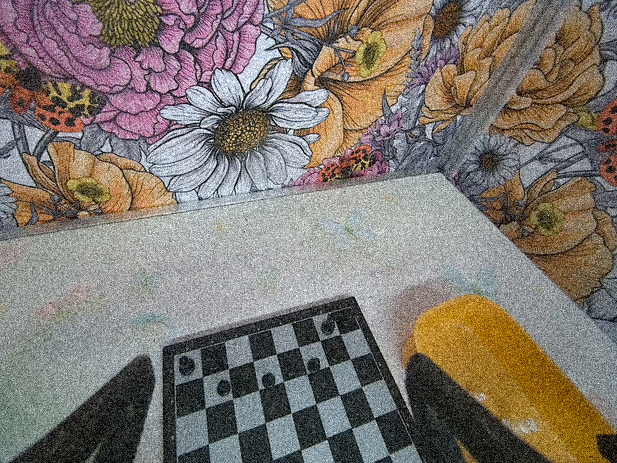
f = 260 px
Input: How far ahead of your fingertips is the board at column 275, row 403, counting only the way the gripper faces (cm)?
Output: Around 12.7 cm to go.
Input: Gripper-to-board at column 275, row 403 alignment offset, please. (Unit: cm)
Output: It needs 0.5 cm to the left and 23.2 cm down.
